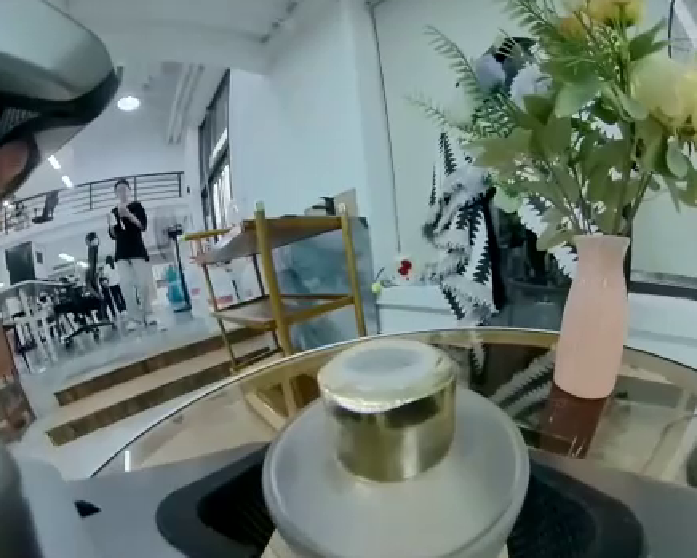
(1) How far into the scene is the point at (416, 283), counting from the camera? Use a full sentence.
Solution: In this image, the depth of the point at (416, 283) is roughly 4.1ft.
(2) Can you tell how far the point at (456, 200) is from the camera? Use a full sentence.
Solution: The point at (456, 200) has a depth from the camera of 1.8ft.
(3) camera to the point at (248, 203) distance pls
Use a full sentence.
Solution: Relative to the camera, the point at (248, 203) sits at a depth of 8.7ft.
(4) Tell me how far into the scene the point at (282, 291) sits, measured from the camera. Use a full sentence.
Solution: From the lens, the point at (282, 291) is about 3.6ft away.
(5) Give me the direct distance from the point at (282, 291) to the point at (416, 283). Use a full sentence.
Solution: Measured point to point, the point at (282, 291) and the point at (416, 283) are 2.2ft apart.
